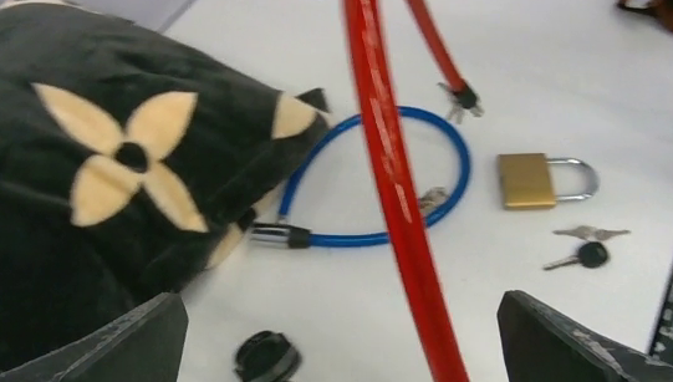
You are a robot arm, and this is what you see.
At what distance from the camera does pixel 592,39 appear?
roughly 68.3 centimetres
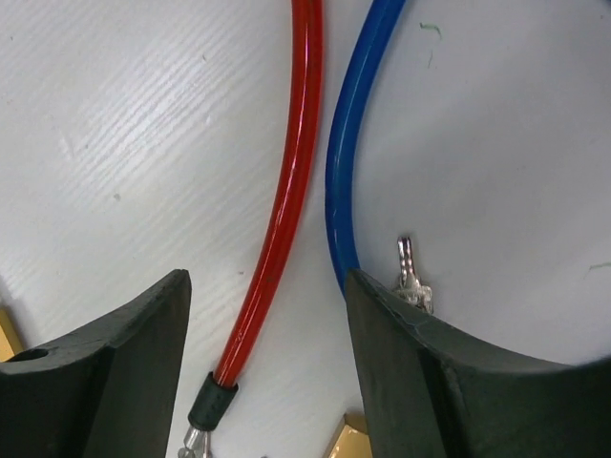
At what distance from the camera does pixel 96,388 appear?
roughly 6.7 centimetres
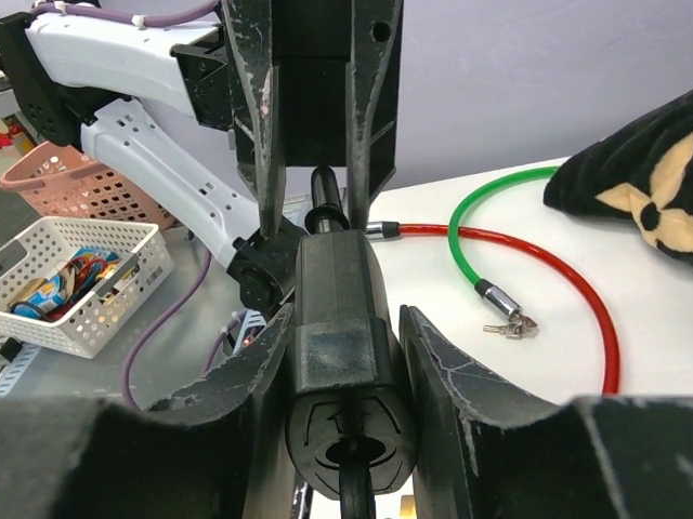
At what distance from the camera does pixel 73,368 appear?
roughly 65.5 centimetres
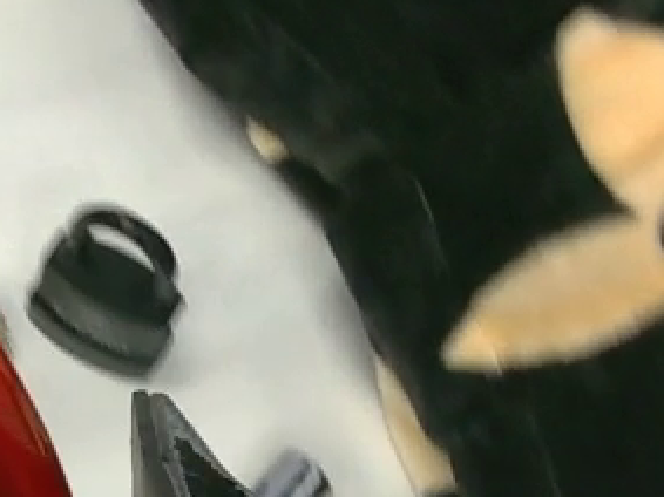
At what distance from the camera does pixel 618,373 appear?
roughly 33.8 centimetres
